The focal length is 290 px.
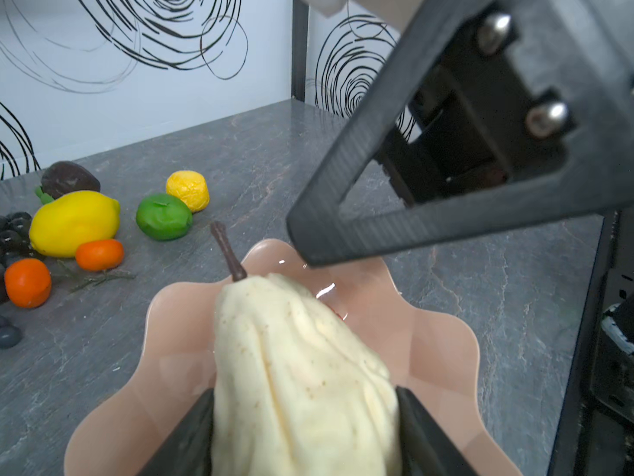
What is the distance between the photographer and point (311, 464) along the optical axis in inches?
2.58

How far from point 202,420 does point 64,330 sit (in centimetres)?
28.6

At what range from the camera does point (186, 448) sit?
0.07 meters

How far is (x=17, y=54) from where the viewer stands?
0.43 metres

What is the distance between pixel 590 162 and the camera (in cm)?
6.3

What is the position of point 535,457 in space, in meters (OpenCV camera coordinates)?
(0.165, 0.154, 0.224)

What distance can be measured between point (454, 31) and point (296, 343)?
8.1 cm

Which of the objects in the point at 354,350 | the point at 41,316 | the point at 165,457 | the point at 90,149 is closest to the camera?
the point at 165,457

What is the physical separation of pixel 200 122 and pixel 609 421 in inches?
30.80

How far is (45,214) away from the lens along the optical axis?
29.6 centimetres

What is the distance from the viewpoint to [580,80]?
0.202 feet

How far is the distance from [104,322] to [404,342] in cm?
28.2

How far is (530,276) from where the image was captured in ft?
1.20

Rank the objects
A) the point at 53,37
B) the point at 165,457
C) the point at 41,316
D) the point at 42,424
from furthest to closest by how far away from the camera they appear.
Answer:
the point at 53,37 > the point at 41,316 > the point at 42,424 > the point at 165,457

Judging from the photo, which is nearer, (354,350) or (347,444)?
(347,444)

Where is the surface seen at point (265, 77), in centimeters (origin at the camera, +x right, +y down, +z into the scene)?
(-13.6, -39.4, 75.7)

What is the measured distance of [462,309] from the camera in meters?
0.32

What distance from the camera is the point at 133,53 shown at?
530mm

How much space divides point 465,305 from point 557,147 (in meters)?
0.29

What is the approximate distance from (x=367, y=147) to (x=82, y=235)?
14.09 inches

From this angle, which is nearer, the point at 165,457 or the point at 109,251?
the point at 165,457

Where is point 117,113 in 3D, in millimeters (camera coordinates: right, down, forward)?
(-389, -225, 549)

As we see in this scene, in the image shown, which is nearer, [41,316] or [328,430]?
[328,430]
